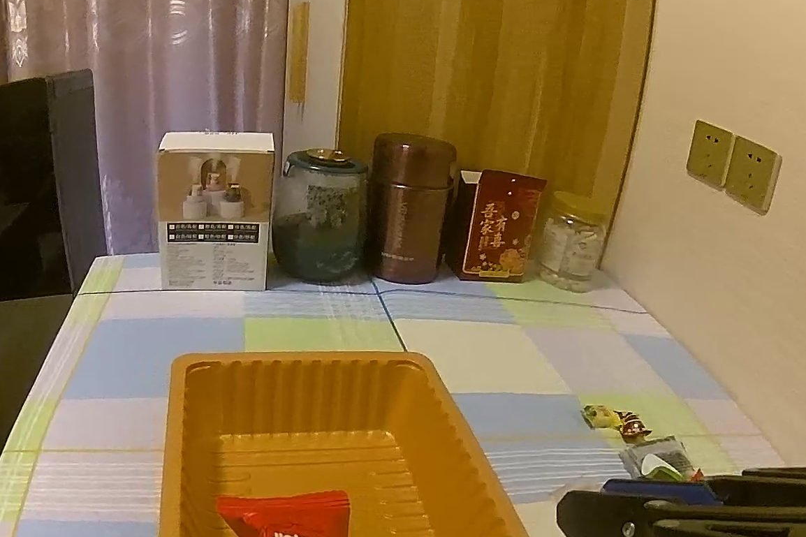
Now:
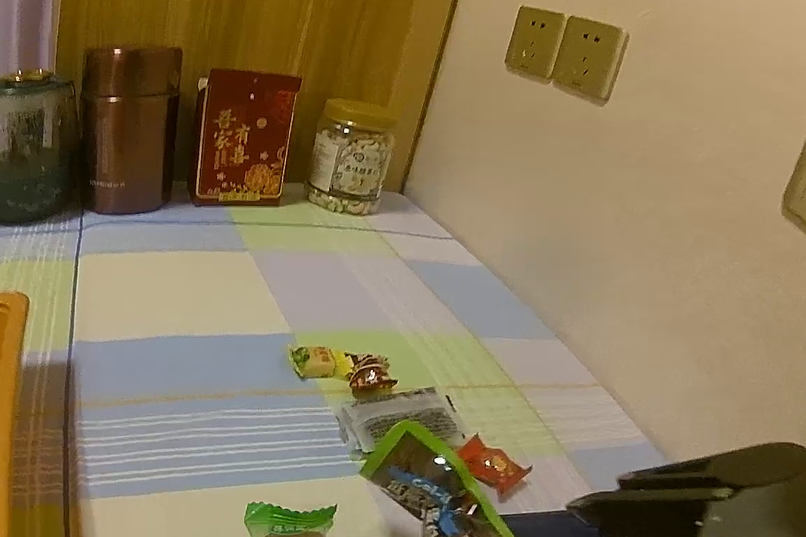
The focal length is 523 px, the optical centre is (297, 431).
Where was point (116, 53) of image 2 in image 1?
[404, 148]
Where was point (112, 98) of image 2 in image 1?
[402, 186]
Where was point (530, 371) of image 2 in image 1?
[718, 424]
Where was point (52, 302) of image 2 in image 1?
hidden
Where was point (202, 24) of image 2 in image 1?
[457, 121]
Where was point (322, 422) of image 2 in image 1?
[611, 459]
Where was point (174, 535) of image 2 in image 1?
[552, 528]
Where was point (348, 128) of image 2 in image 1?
[572, 219]
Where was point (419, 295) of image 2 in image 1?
[639, 364]
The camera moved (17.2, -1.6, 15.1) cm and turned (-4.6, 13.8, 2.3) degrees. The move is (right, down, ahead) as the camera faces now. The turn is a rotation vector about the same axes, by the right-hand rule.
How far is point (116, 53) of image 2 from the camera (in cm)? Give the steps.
Same point in image 1: (404, 148)
Lens distortion: too large to triangulate
Estimated depth ≈ 40.9 cm
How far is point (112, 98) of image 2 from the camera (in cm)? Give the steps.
Same point in image 1: (402, 186)
Lens distortion: too large to triangulate
Estimated depth ≈ 44.1 cm
